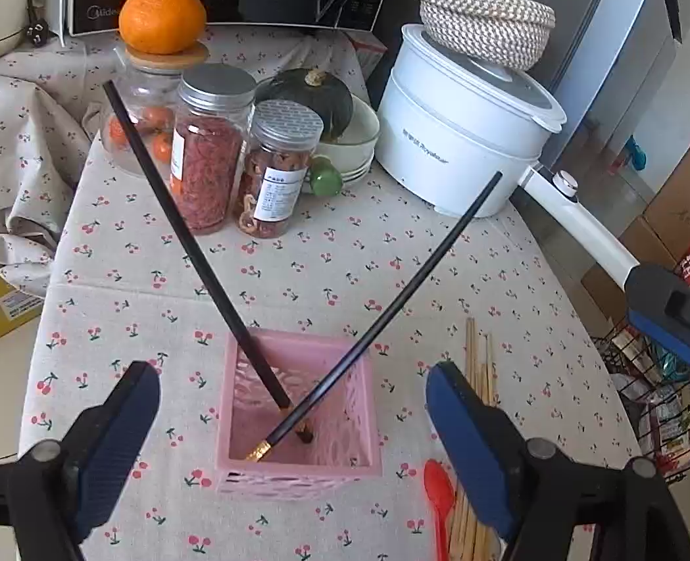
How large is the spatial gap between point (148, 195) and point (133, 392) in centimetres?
32.2

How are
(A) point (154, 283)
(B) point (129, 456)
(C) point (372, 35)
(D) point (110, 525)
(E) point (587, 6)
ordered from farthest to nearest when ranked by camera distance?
(C) point (372, 35) > (E) point (587, 6) > (A) point (154, 283) > (D) point (110, 525) > (B) point (129, 456)

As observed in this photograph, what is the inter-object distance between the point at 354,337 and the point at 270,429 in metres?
0.111

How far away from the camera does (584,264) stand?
1209mm

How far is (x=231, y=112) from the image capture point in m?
0.262

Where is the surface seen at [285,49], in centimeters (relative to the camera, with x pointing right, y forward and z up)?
(-8.2, 53.8, 35.0)

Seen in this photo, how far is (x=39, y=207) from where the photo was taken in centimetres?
40.2

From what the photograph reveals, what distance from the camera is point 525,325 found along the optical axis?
429 millimetres

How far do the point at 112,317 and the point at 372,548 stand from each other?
0.835 ft

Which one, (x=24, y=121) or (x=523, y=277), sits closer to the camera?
(x=24, y=121)

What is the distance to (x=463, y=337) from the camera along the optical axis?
0.387 m

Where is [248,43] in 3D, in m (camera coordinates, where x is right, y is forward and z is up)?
(-0.128, 0.491, 0.337)

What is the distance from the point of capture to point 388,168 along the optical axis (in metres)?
0.490

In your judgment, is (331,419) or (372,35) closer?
(331,419)

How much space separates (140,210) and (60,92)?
21.2cm

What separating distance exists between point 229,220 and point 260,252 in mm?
47

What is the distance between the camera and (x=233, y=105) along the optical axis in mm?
257

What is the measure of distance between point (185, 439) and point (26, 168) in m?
0.384

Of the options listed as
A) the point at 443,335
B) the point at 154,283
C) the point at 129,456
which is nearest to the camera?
the point at 129,456

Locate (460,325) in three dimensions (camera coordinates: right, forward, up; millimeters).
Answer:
(117, 395, -46)

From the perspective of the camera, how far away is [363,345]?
8.30 inches

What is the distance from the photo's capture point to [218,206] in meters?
0.335

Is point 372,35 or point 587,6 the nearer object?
point 587,6
